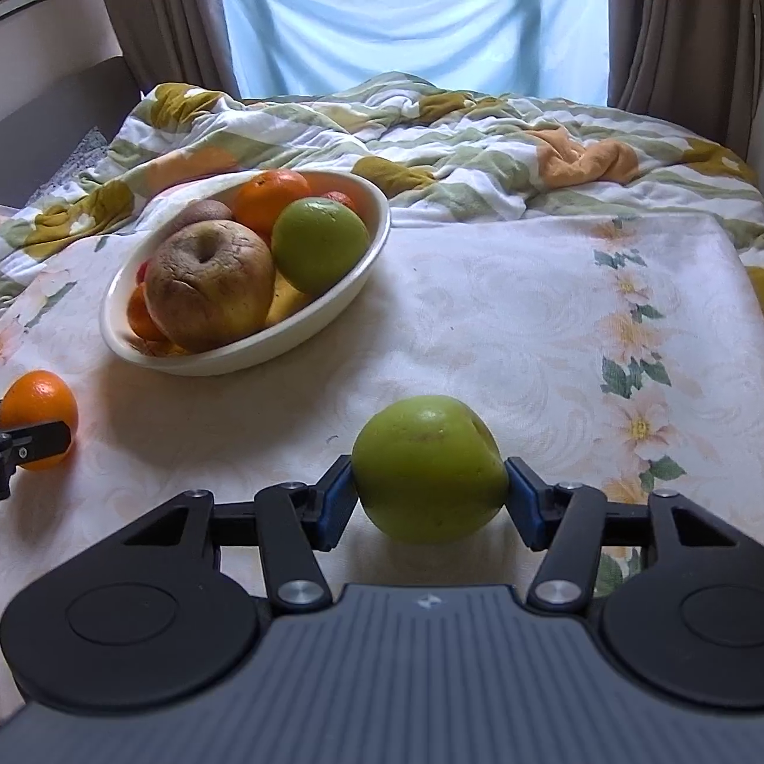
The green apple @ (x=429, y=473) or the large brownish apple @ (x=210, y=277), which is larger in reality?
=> the large brownish apple
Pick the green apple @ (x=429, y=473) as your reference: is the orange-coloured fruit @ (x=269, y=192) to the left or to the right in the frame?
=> left
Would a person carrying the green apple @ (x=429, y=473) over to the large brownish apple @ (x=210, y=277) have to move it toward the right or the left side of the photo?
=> left
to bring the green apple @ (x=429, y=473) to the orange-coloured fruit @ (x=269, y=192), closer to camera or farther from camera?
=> farther
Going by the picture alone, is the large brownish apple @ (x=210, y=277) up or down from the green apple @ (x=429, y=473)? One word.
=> up
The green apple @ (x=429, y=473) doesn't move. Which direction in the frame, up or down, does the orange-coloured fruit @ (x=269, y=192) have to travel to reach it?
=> down
